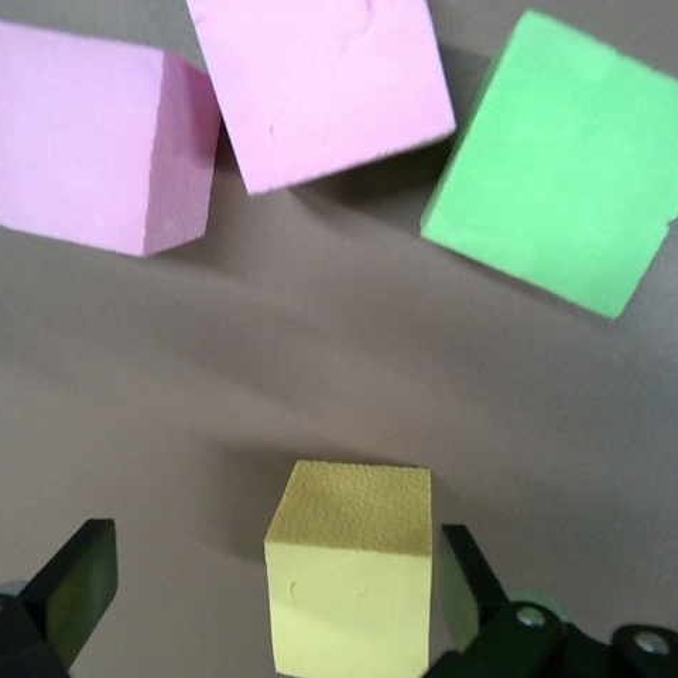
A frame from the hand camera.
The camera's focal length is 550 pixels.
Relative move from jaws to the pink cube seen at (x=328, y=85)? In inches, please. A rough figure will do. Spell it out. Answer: One inch right, then five inches up, then zero inches back.
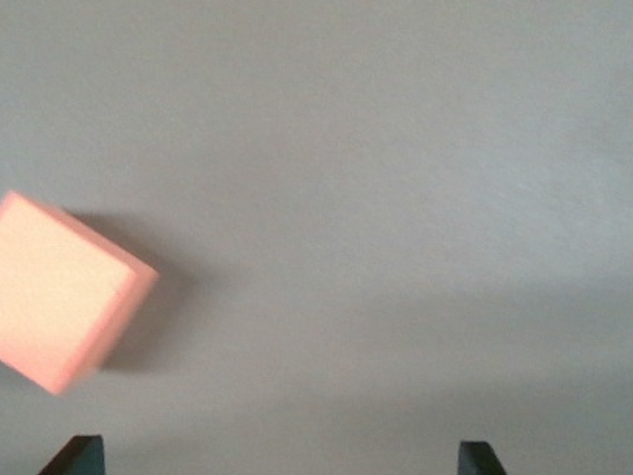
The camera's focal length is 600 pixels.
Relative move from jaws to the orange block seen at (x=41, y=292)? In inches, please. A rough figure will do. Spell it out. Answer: Four inches left, then one inch up, then three inches forward.
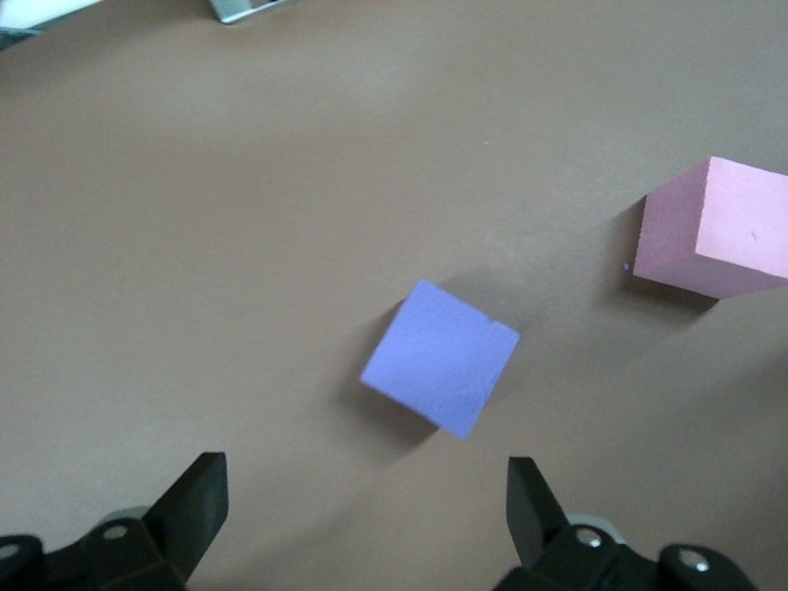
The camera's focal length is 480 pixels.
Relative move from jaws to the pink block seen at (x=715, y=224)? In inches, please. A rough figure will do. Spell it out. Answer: Seven inches right, then four inches up, then four inches forward.
